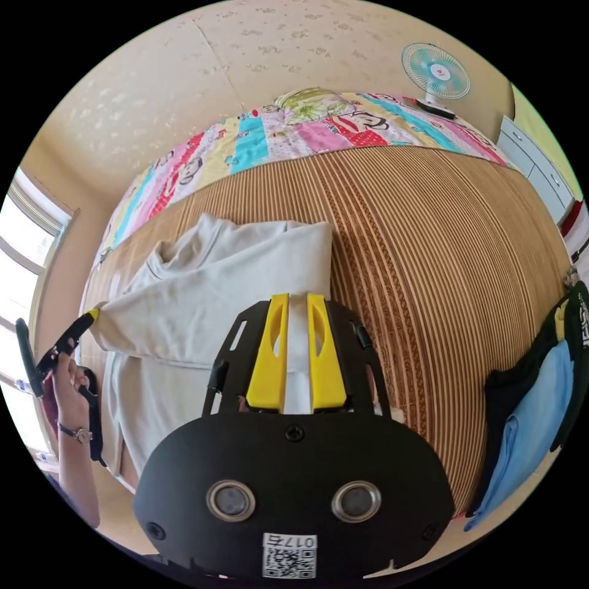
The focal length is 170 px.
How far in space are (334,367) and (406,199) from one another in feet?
1.11

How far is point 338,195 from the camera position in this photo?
27.9 cm

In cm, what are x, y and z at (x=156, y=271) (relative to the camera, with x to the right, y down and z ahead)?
(-27.2, -5.6, 28.0)

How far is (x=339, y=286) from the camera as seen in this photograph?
22.7 centimetres

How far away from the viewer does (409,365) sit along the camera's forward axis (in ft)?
0.58

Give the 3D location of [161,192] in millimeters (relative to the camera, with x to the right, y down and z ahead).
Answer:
(-518, -422, 481)

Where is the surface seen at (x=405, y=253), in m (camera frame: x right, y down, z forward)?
(0.171, -0.068, 0.218)

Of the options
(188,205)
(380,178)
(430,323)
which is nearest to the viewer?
(430,323)

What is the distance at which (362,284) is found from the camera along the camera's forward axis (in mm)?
221

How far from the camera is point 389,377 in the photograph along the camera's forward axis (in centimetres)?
17.9

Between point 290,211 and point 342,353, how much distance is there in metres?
0.28

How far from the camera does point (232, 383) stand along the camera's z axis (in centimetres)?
6.4

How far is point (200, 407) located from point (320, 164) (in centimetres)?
52.0

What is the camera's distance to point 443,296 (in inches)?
7.36

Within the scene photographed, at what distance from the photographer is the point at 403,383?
0.17 m

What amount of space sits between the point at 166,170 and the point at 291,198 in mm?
814

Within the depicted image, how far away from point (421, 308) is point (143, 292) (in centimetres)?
45.9

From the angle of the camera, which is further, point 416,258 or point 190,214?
point 190,214

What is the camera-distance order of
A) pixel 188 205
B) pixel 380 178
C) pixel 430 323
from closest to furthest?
pixel 430 323 → pixel 380 178 → pixel 188 205

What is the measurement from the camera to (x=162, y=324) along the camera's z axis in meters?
0.24

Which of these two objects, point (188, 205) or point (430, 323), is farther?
point (188, 205)

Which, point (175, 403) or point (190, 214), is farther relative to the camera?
point (190, 214)

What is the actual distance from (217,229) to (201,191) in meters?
0.24
